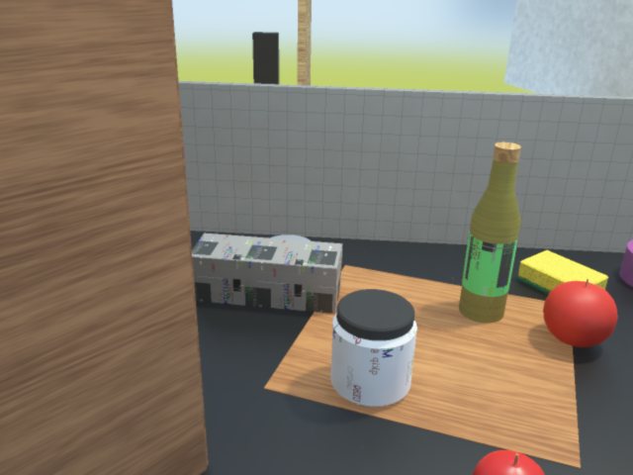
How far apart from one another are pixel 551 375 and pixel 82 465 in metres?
0.506

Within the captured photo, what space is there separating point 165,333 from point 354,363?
0.219m

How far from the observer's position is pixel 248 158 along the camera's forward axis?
121.7 cm

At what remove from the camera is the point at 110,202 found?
392 millimetres

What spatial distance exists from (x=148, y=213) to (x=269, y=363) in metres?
0.330

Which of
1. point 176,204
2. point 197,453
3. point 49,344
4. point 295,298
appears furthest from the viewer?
point 295,298

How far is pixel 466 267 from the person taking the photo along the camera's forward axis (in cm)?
77.6

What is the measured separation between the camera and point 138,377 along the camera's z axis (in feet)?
1.498

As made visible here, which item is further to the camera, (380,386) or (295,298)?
(295,298)

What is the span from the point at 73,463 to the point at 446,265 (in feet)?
2.080

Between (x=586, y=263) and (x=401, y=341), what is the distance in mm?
489

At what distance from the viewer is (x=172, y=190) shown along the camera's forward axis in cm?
42.6

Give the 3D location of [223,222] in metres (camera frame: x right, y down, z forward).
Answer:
(-0.201, -0.033, 1.282)

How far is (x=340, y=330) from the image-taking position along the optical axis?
615mm

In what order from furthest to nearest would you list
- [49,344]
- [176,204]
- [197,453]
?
[197,453] → [176,204] → [49,344]

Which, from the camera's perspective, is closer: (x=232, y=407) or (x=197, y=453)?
(x=197, y=453)

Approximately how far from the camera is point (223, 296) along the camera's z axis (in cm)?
80.7

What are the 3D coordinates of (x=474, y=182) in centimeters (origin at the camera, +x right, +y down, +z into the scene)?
(31.8, -11.1, 120.1)

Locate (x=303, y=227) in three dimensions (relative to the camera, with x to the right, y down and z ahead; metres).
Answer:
(-0.029, -0.022, 1.273)

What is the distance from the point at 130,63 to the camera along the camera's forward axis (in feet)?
1.222

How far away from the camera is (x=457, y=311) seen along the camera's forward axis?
0.807 m

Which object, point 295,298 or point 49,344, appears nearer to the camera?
point 49,344

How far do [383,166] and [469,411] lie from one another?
2.166 ft
